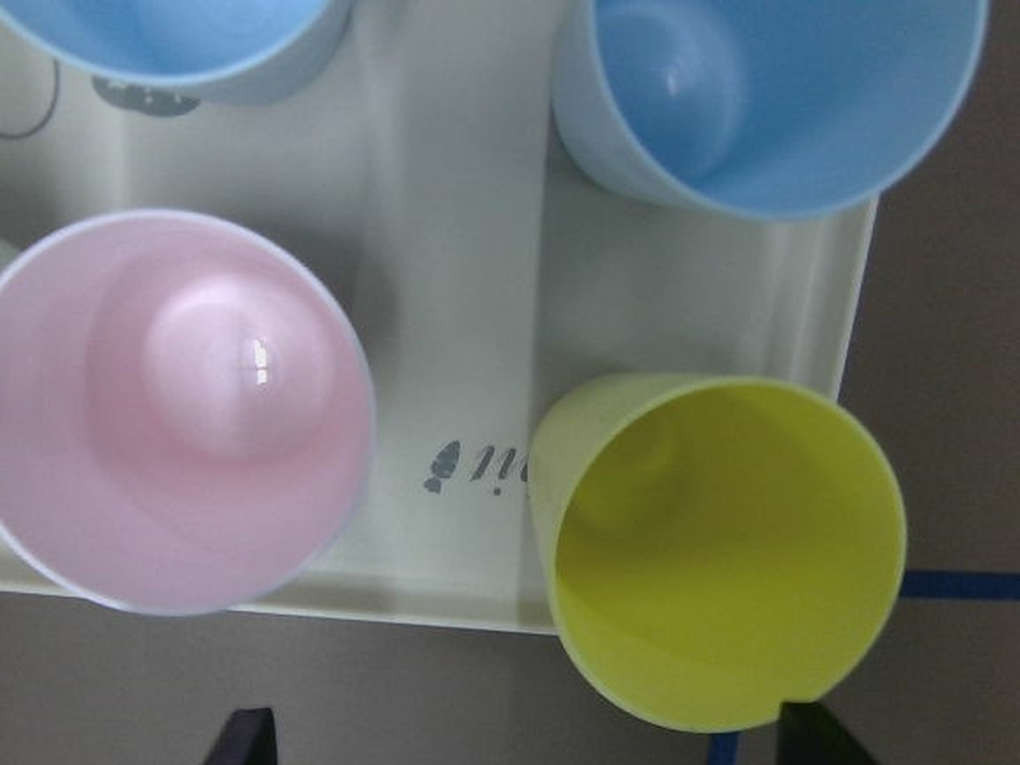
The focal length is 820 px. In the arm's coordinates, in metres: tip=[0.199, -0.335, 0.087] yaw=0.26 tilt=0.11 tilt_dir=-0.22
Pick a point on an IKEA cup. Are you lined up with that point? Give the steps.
IKEA cup: at (719, 517)
Where the gripper would land: (470, 566)
Error right in the image ≈ 0.067 m
Error up in the image ≈ 0.019 m
Image right, in the arm's axes = (cos(yaw), sin(yaw)) = (cos(0.26), sin(0.26)) = (0.966, 0.257)
Image up, in the arm's axes = (-sin(yaw), cos(yaw)) = (-0.257, 0.966)
Move = error right × image right + error up × image up = 0.067 × (0.966, 0.257) + 0.019 × (-0.257, 0.966) = (0.060, 0.036) m
New position = tip + move = (0.199, -0.335) + (0.060, 0.036) = (0.259, -0.299) m
Distance to move = √(0.060² + 0.036²) = 0.070 m
Lined up (within 0.02 m)? 0.070 ≥ 0.02, so no
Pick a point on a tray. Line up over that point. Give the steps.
Tray: at (494, 282)
Where the gripper would land: (470, 566)
Error right in the image ≈ 0.008 m
Error up in the image ≈ 0.086 m
Image right, in the arm's axes = (cos(yaw), sin(yaw)) = (cos(0.26), sin(0.26)) = (0.966, 0.257)
Image up, in the arm's axes = (-sin(yaw), cos(yaw)) = (-0.257, 0.966)
Move = error right × image right + error up × image up = 0.008 × (0.966, 0.257) + 0.086 × (-0.257, 0.966) = (-0.014, 0.085) m
New position = tip + move = (0.199, -0.335) + (-0.014, 0.085) = (0.185, -0.250) m
Distance to move = √((-0.014)² + 0.085²) = 0.086 m
Lined up before the move (within 0.02 m)? 0.086 ≥ 0.02, so no
